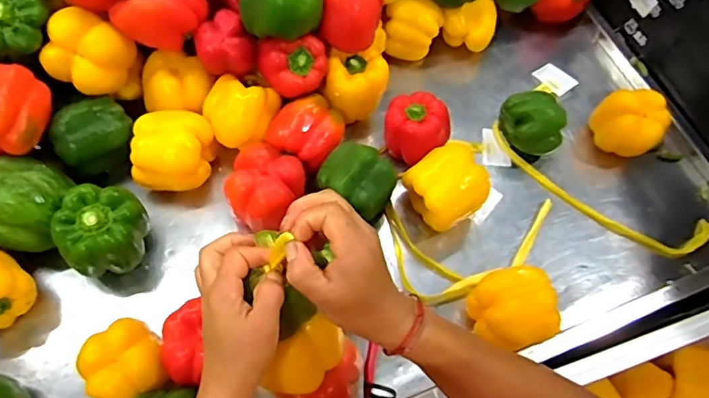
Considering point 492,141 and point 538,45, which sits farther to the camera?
point 538,45

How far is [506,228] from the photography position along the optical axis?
0.72 metres

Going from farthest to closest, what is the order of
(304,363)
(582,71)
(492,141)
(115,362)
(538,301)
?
(582,71) > (492,141) > (538,301) > (115,362) > (304,363)

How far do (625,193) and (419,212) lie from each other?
30.7 centimetres

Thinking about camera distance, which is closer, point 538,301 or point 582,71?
point 538,301

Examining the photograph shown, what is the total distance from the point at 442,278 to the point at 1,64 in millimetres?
570

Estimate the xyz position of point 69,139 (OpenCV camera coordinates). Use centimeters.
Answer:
(-34.3, -7.1, 63.5)

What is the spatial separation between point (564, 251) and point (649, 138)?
0.632 feet

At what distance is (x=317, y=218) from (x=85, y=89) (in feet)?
1.38

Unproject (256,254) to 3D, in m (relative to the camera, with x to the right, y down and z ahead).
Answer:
(-0.075, 0.042, 0.404)

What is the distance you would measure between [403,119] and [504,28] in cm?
34.0

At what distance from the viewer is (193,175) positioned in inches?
25.88

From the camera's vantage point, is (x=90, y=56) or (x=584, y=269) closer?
(x=90, y=56)

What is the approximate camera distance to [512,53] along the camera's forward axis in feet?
2.87

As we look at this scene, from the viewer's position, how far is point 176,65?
68.8 centimetres

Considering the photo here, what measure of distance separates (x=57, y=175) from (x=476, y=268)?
1.711ft

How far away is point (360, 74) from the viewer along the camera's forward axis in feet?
2.27

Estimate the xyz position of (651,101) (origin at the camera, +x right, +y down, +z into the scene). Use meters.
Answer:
(0.399, -0.130, 0.731)

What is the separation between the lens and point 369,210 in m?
0.64

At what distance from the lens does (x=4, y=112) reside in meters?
0.57

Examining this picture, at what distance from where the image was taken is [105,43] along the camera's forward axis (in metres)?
0.62

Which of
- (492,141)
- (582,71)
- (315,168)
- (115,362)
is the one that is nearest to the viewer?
(115,362)

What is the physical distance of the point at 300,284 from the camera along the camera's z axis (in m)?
0.38
